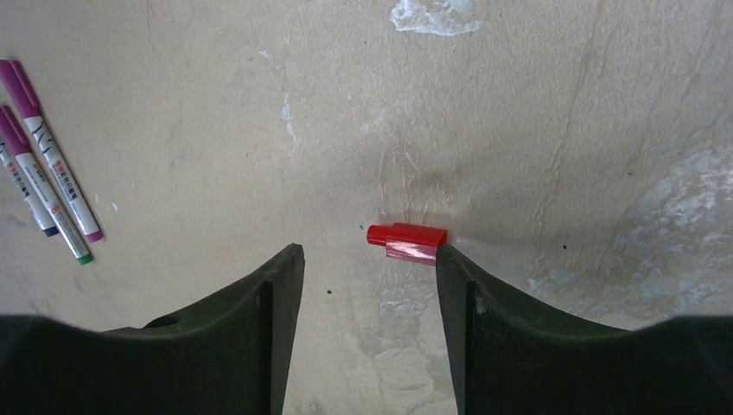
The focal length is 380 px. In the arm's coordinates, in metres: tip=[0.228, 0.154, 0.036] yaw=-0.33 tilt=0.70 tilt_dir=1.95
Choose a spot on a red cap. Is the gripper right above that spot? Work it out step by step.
Red cap: at (411, 241)
Where the gripper would land: (389, 235)
Gap right in the image ~ 0.011 m
Gap up in the image ~ -0.001 m
Image right, in the arm's axes = (cos(yaw), sin(yaw)) = (cos(-0.33), sin(-0.33)) = (0.946, -0.324)
Image up, in the arm's axes = (-sin(yaw), cos(yaw)) = (0.324, 0.946)
Move = gap right * image right + gap up * image up = 0.011 * (0.946, -0.324) + (-0.001) * (0.324, 0.946) = (0.010, -0.005) m
Goal = tip + move = (0.228, 0.154) + (0.010, -0.005) = (0.238, 0.149) m
Distance to move = sqrt(0.010**2 + (-0.005)**2) = 0.011 m
Lined up (within 0.02 m)? 0.011 < 0.02, so yes
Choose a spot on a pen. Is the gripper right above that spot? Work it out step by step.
Pen: at (74, 198)
Where the gripper would land: (389, 235)
Gap right in the image ~ -0.266 m
Gap up in the image ~ -0.025 m, after correcting for the viewing angle (in raw pixels, the point is above the landing spot)
Image right, in the arm's axes = (cos(yaw), sin(yaw)) = (cos(-0.33), sin(-0.33)) = (0.946, -0.324)
Image up, in the arm's axes = (-sin(yaw), cos(yaw)) = (0.324, 0.946)
Move = gap right * image right + gap up * image up = -0.266 * (0.946, -0.324) + (-0.025) * (0.324, 0.946) = (-0.260, 0.063) m
Goal = tip + move = (0.228, 0.154) + (-0.260, 0.063) = (-0.032, 0.217) m
Distance to move = sqrt((-0.260)**2 + 0.063**2) = 0.268 m
Lined up (within 0.02 m)? 0.268 >= 0.02, so no
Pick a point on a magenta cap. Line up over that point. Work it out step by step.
Magenta cap: at (19, 78)
Where the gripper would land: (389, 235)
Gap right in the image ~ -0.288 m
Gap up in the image ~ 0.062 m
Image right, in the arm's axes = (cos(yaw), sin(yaw)) = (cos(-0.33), sin(-0.33)) = (0.946, -0.324)
Image up, in the arm's axes = (-sin(yaw), cos(yaw)) = (0.324, 0.946)
Move = gap right * image right + gap up * image up = -0.288 * (0.946, -0.324) + 0.062 * (0.324, 0.946) = (-0.252, 0.152) m
Goal = tip + move = (0.228, 0.154) + (-0.252, 0.152) = (-0.024, 0.306) m
Distance to move = sqrt((-0.252)**2 + 0.152**2) = 0.294 m
Lined up before the move (within 0.02 m)? 0.294 >= 0.02, so no
